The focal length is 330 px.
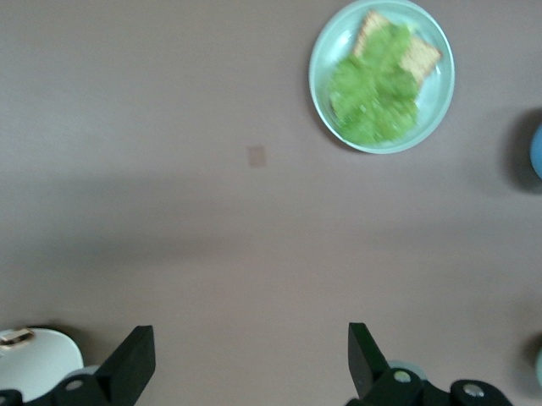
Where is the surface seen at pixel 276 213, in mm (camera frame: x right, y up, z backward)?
(4, -10, -487)

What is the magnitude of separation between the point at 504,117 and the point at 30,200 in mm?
698

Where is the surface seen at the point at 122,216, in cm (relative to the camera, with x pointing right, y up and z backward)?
(-21.8, -1.5, -47.1)

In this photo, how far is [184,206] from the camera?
1.558ft

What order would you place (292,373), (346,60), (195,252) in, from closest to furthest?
(346,60), (195,252), (292,373)

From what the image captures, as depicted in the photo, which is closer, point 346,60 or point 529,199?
point 346,60

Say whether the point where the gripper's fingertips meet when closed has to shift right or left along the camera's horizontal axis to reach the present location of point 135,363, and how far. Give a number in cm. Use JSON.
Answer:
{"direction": "left", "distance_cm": 4.4}

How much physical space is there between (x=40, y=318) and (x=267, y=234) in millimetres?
367

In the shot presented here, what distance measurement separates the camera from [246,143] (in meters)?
0.47

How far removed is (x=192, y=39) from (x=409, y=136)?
0.33 m

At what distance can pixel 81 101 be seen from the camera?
44.1 cm

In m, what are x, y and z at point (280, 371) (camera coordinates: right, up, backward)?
(0.012, -0.271, -0.535)

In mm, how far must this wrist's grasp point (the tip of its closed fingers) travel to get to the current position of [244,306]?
360

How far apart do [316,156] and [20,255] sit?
0.45 meters

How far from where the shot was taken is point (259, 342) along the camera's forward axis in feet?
1.72

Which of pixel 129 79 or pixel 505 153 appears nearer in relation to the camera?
pixel 129 79

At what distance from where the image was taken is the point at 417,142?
459 millimetres

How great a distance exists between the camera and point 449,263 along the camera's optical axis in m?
0.52

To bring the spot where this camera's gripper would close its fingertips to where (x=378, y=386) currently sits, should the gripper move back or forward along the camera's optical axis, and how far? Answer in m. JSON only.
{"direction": "back", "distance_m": 0.063}

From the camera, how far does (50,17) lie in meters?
0.42

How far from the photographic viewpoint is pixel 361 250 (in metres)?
0.51

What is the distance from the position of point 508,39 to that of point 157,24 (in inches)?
19.24

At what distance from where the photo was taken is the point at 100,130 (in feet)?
1.47

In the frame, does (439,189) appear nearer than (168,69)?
No

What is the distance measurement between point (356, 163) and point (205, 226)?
23.9cm

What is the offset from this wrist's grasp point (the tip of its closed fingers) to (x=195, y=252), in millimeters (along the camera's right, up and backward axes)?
(-106, -6, -324)

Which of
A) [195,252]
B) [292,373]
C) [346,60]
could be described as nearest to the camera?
[346,60]
